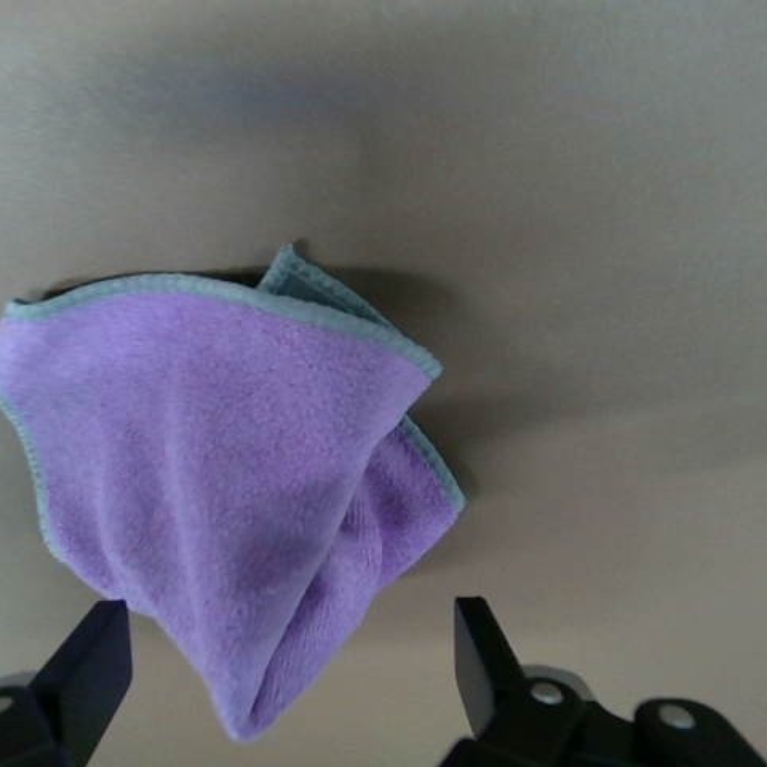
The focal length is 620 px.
The real width of the towel is roughly 144 mm.
The towel lies at roughly 184 mm from the camera.
